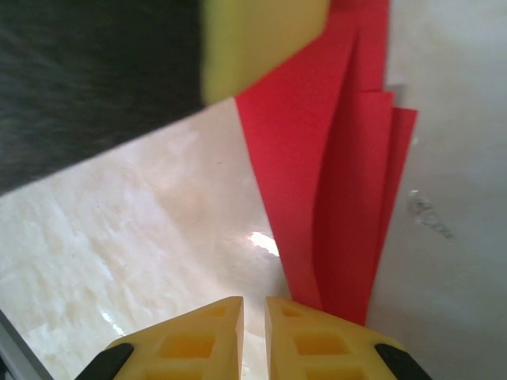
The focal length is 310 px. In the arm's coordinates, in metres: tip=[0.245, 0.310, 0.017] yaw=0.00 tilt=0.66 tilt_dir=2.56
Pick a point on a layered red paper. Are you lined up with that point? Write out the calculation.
Layered red paper: pixel (328, 138)
Spot straight below the gripper: (269, 301)
Gap right in the image ≈ 0.020 m
Gap up in the image ≈ 0.050 m
Image right, in the arm's axes = (cos(yaw), sin(yaw)) = (cos(0.00), sin(0.00)) = (1.000, 0.000)
Image up, in the arm's axes = (-sin(yaw), cos(yaw)) = (0.000, 1.000)
Move = gap right × image right + gap up × image up = 0.020 × (1.000, 0.000) + 0.050 × (0.000, 1.000) = (0.020, 0.050) m
New position = tip + move = (0.245, 0.310) + (0.020, 0.050) = (0.265, 0.360) m
Length of the move = √(0.020² + 0.050²) = 0.054 m
Lined up (within 0.02 m)? 0.054 ≥ 0.02, so no
